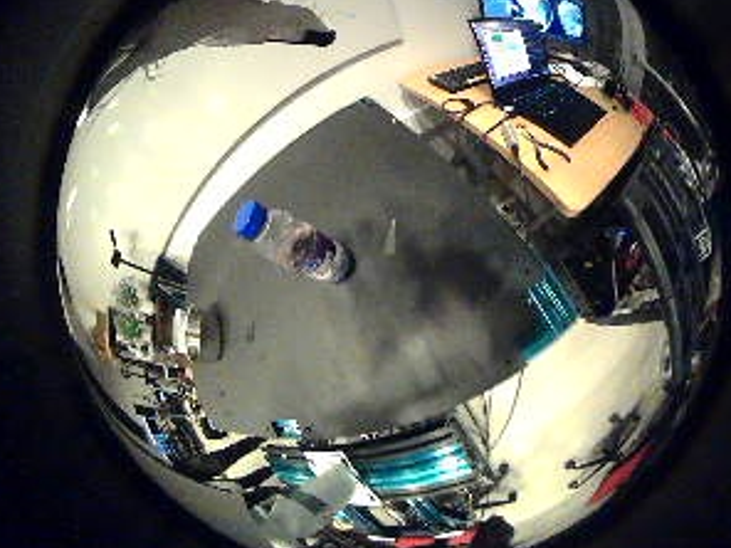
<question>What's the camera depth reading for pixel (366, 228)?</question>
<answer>34.7 cm</answer>
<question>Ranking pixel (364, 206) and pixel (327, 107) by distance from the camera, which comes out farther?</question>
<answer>pixel (327, 107)</answer>
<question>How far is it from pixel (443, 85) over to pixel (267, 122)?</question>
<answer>65.8 cm</answer>
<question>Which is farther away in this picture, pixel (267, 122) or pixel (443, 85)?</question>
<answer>pixel (267, 122)</answer>
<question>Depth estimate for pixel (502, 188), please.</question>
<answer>90.2 cm</answer>
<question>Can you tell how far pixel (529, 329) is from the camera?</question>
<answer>19.6 cm</answer>
